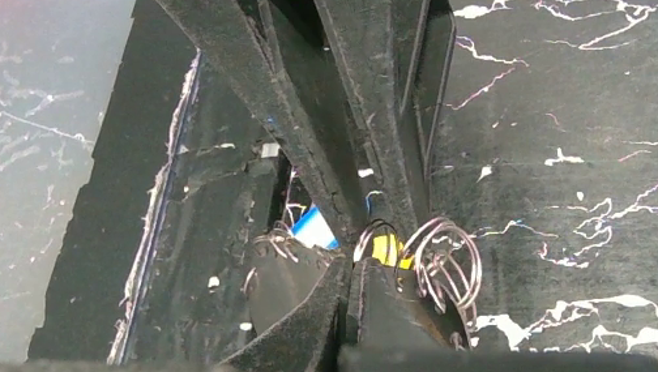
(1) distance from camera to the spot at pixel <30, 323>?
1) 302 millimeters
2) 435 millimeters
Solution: 1)
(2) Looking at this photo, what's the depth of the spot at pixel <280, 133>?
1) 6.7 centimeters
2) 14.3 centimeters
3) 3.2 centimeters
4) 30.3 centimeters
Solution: 2)
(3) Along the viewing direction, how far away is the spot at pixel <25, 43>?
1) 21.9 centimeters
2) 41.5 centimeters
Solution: 2)
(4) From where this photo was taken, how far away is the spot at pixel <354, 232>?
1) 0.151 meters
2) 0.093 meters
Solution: 1)
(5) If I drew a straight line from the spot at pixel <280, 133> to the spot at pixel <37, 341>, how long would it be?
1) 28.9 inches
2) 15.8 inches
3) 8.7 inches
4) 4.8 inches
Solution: 3)
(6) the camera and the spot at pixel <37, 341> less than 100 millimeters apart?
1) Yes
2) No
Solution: 2)
